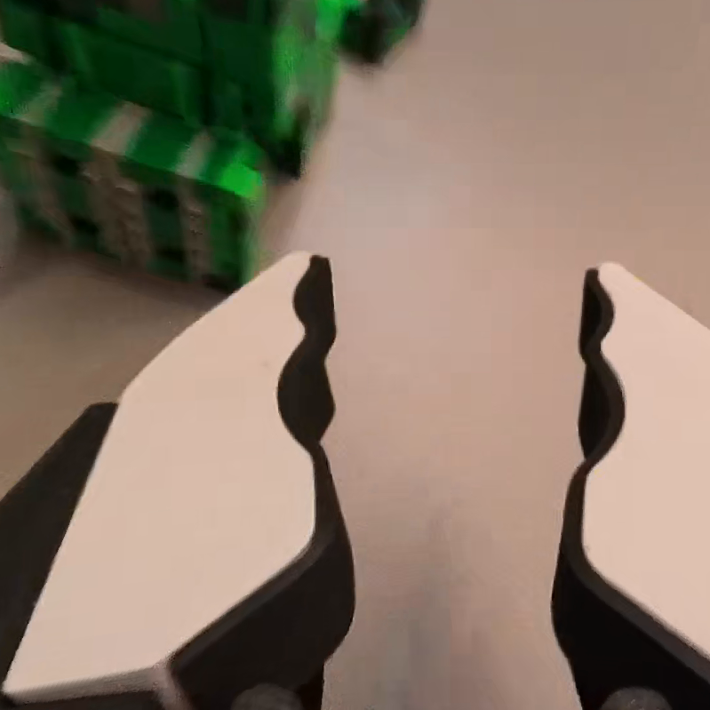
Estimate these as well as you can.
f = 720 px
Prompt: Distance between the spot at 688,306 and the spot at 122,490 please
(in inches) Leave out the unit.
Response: 8.1

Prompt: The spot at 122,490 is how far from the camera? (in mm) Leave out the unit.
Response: 84

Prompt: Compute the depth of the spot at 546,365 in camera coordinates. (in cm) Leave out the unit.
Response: 21.6

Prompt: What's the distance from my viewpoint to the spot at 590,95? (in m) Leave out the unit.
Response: 0.271

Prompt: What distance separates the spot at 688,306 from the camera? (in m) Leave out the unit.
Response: 0.232

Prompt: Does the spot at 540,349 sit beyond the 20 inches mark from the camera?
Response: Nope

